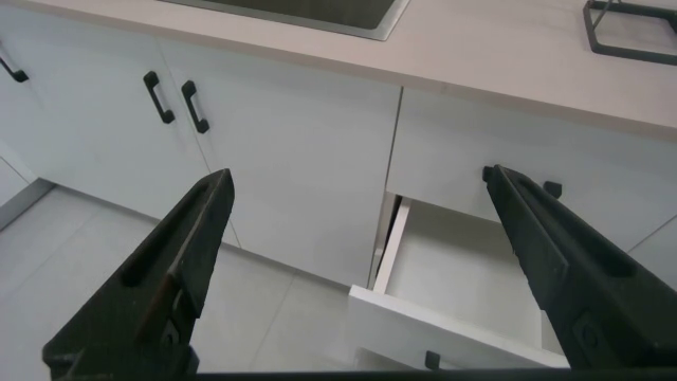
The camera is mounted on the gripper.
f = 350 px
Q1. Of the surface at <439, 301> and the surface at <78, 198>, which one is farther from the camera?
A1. surface at <78, 198>

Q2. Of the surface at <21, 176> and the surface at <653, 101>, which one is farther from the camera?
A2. surface at <21, 176>

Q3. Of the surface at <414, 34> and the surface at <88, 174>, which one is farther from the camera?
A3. surface at <88, 174>

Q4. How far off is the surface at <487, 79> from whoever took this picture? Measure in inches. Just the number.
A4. 15.3

